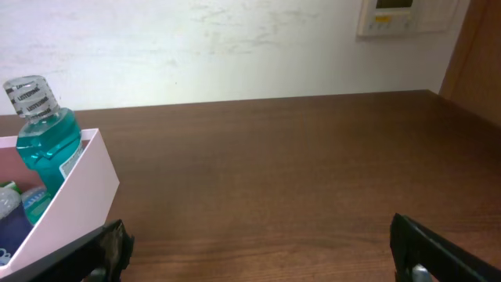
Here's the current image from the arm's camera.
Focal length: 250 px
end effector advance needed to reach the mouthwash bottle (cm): 14.5
